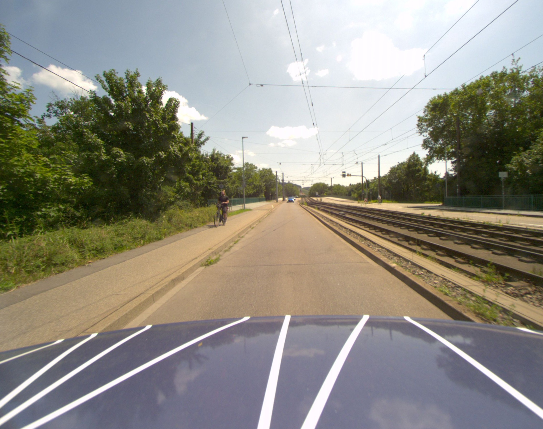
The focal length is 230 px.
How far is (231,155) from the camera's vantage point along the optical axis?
35889 millimetres

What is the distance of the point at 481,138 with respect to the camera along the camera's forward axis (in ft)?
76.5

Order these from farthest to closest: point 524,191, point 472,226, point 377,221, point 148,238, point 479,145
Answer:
1. point 479,145
2. point 524,191
3. point 377,221
4. point 472,226
5. point 148,238

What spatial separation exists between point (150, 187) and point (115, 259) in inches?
169

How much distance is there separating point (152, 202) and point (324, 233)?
24.9 feet

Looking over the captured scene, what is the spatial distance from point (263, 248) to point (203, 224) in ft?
18.6

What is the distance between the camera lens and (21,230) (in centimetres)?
628

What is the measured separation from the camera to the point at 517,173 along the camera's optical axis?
19.8 m

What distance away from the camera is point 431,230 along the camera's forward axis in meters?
10.2

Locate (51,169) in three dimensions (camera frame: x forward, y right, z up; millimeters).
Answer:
(6360, -5651, 1172)

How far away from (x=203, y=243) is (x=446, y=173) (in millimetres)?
38889

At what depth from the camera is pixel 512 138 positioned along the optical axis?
23.1 meters

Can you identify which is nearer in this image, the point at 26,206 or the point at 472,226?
the point at 26,206

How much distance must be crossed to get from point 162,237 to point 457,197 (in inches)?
1477

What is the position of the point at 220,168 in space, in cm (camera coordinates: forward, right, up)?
(3300, -711, 647)

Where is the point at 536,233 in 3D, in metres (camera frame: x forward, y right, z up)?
(7.42, 9.19, -0.65)

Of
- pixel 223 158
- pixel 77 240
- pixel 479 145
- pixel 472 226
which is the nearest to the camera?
pixel 77 240

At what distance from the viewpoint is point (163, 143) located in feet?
27.8

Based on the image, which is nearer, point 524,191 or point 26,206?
point 26,206

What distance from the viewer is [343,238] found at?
26.9 ft

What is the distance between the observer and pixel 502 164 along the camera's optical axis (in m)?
22.9

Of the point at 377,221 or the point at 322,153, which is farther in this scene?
the point at 322,153

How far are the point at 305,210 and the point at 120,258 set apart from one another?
747 inches
